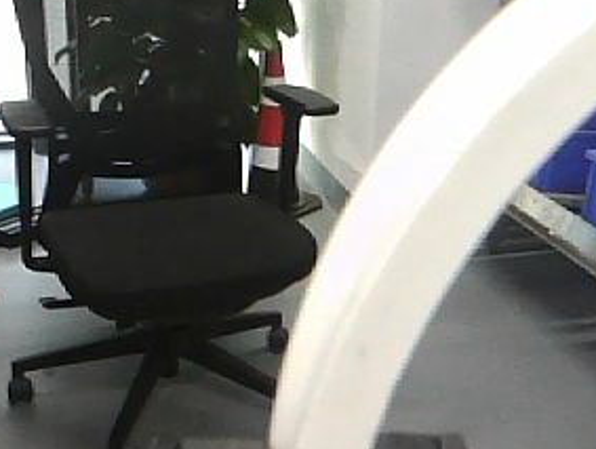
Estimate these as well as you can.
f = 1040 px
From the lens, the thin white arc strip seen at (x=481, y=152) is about 7.9cm away.
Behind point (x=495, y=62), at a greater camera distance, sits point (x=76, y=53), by 203.9cm.
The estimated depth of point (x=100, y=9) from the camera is 211.4cm.
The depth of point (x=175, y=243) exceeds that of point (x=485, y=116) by 187.7cm.
